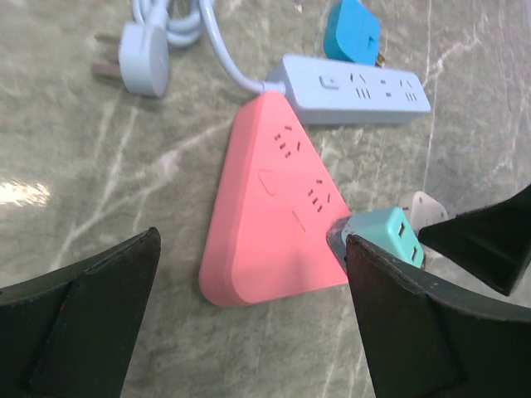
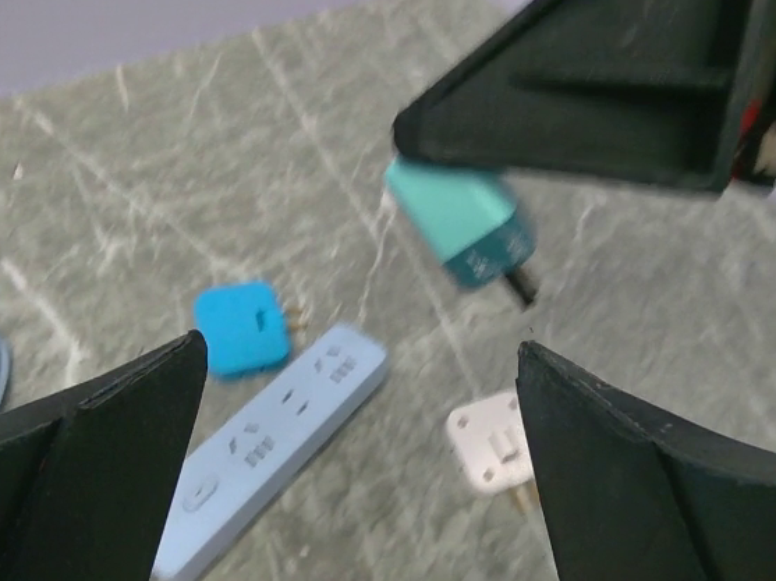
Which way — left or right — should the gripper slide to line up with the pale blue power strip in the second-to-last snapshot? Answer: right
